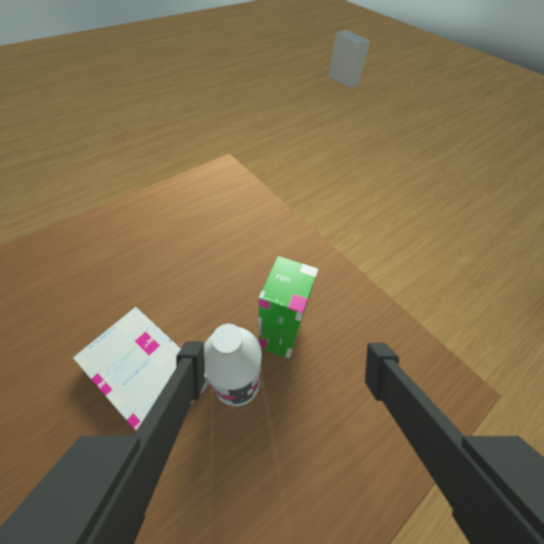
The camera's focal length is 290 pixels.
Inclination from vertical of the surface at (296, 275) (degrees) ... 90
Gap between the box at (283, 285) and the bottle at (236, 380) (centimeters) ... 2.6
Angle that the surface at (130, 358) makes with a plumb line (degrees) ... 90
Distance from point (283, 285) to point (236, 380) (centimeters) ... 11.7
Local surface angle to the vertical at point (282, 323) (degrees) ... 0
